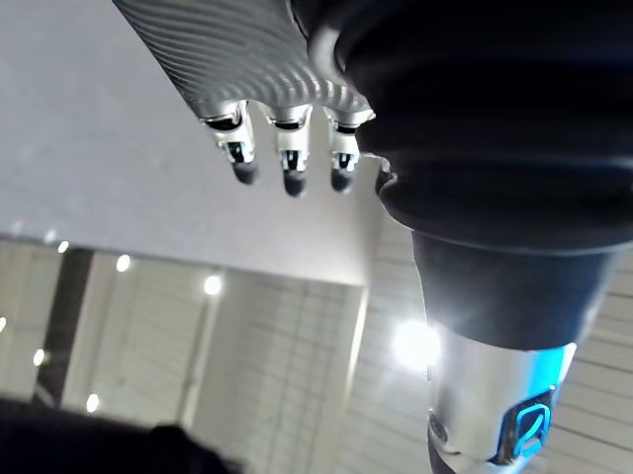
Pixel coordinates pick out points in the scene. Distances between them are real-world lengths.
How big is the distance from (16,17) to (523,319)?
0.702 m

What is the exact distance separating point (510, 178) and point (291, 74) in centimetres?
6.9

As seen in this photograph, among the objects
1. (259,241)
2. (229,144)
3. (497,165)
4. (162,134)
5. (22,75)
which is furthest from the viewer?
(259,241)

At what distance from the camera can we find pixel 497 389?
7.6cm

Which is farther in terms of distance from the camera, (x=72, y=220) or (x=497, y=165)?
(x=72, y=220)

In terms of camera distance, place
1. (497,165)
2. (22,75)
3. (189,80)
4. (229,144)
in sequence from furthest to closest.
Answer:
1. (22,75)
2. (229,144)
3. (189,80)
4. (497,165)

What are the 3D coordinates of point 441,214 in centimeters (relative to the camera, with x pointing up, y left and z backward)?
(0.7, -2.4, -6.3)

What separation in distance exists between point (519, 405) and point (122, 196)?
2.163 feet

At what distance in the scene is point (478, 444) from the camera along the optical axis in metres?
0.092

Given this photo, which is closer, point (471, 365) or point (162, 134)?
point (471, 365)

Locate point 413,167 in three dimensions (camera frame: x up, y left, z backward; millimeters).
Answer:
(17, -18, -62)

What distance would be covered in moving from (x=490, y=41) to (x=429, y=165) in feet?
0.071

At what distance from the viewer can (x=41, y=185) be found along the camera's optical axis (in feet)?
1.564

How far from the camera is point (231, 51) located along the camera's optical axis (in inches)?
3.21

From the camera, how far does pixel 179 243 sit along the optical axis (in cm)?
65.3

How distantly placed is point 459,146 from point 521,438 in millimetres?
86

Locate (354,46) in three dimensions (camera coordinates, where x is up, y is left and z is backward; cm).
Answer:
(4.0, -0.6, -6.0)

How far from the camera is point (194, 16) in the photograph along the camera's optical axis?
6.9 centimetres

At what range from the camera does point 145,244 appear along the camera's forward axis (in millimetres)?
604

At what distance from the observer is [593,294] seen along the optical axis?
0.229ft

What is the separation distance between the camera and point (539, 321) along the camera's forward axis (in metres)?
0.073

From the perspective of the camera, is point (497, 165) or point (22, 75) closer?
point (497, 165)

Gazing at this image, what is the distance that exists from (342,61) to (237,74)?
0.141 ft
